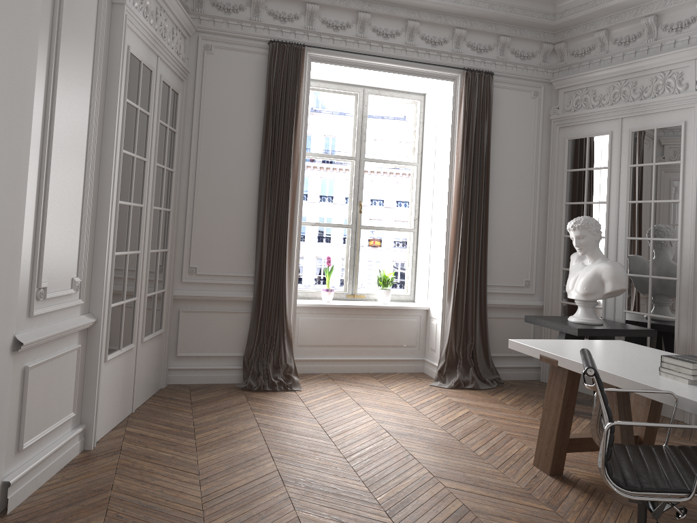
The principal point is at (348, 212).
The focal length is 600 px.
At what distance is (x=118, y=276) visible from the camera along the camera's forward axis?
13.0ft

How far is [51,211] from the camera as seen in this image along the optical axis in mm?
3103

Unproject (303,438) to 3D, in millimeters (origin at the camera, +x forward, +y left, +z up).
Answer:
(4034, 303, -1516)

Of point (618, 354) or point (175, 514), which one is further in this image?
point (618, 354)

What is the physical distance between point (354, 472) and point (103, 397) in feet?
5.44

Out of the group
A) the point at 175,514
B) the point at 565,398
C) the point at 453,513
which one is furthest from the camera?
the point at 565,398

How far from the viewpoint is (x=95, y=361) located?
363 cm

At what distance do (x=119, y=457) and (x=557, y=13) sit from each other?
18.1ft

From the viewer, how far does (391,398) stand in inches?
204

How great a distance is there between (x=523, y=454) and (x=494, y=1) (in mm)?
4167

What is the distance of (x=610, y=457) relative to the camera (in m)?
2.24

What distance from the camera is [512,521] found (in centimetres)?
299

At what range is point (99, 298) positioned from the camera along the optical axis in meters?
3.65

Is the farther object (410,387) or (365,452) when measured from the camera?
(410,387)

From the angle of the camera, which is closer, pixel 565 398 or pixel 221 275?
pixel 565 398

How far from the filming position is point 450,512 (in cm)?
305

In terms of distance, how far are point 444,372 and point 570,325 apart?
55.4 inches

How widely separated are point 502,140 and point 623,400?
10.7 feet

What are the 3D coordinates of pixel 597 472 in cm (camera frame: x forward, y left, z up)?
(372, -154, -161)

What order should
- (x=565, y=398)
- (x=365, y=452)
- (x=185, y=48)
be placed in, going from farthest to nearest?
(x=185, y=48), (x=365, y=452), (x=565, y=398)

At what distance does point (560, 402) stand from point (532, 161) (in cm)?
331

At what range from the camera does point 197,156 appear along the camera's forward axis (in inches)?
212

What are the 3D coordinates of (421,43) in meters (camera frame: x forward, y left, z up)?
(5.99, -0.73, 1.69)
